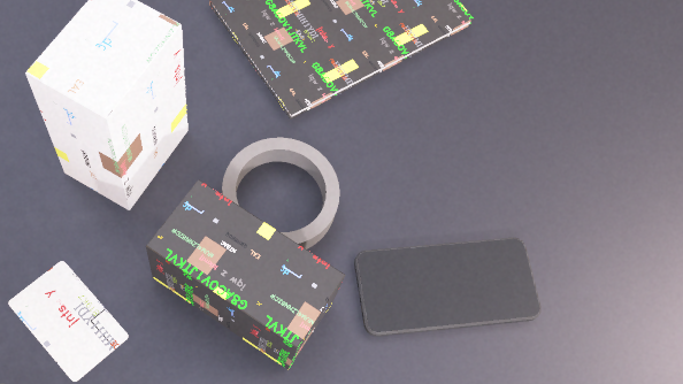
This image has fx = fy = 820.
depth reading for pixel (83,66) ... 548 millimetres.
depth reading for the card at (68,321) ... 637 millimetres.
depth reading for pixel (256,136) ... 727 millimetres.
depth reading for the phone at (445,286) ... 686 millimetres.
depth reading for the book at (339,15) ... 781 millimetres.
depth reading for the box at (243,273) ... 594 millimetres.
